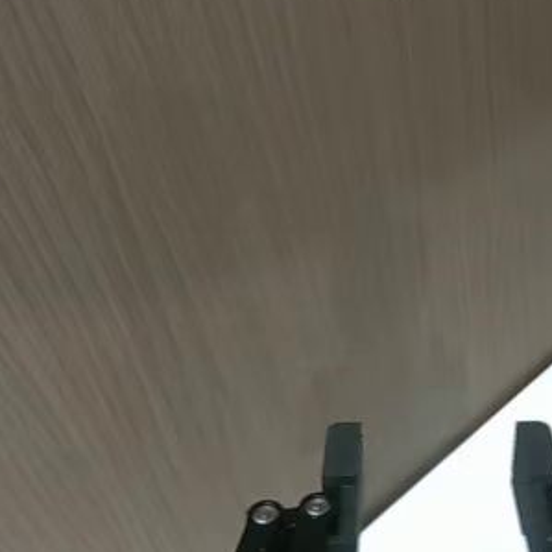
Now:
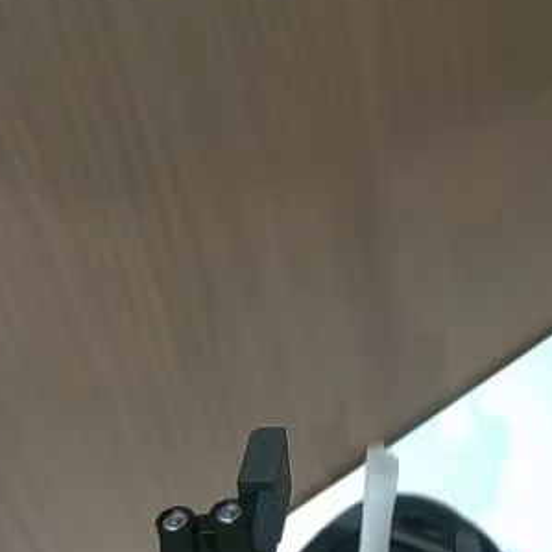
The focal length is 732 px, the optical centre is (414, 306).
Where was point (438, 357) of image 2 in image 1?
[456, 389]
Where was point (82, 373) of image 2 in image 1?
[77, 489]
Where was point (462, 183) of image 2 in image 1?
[482, 208]
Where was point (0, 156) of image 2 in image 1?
out of view
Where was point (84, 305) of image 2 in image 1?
[73, 418]
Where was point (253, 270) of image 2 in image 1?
[261, 343]
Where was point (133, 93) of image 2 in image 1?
[114, 175]
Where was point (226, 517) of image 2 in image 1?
on the gripper
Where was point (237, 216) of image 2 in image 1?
[241, 290]
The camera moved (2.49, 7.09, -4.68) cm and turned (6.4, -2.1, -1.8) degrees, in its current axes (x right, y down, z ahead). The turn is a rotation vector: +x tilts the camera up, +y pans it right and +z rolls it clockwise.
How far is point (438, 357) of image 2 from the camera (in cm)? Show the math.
Same point in image 1: (456, 389)
Lens distortion: small
Without the rotation = (456, 389) rotated by (-6.4, 2.1, 1.8) degrees = (480, 475)
Disparity in y = 475 - 357 = 118 px
Pixels from centre = 475 - 306 = 169 px
Depth = (focal length × move down - pixels from centre × move ahead) / disparity = (732 × 7.09 - 169 × (-4.68)) / 118 = (5189.88 - (-790.92)) / 118 = 5980.8 / 118 = 50.7 cm
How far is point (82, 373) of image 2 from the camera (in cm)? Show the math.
Same point in image 1: (77, 489)
Lens distortion: small
Without the rotation = (77, 489) rotated by (-6.4, 2.1, 1.8) degrees = (91, 564)
Disparity in y = 564 - 373 = 191 px
Pixels from centre = 564 - 306 = 258 px
Depth = (focal length × move down - pixels from centre × move ahead) / disparity = (732 × 7.09 - 258 × (-4.68)) / 191 = (5189.88 - (-1207.44)) / 191 = 6397.32 / 191 = 33.5 cm
